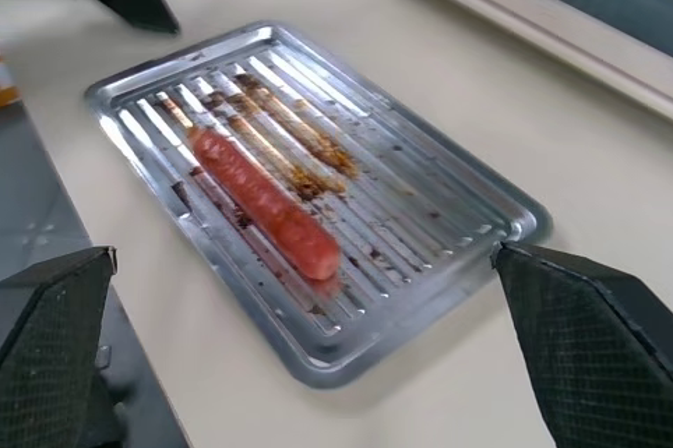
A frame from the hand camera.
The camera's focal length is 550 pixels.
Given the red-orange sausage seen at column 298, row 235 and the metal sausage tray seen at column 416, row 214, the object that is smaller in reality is the red-orange sausage.
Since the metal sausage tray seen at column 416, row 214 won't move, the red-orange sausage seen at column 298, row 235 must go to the right in the image to meet it.
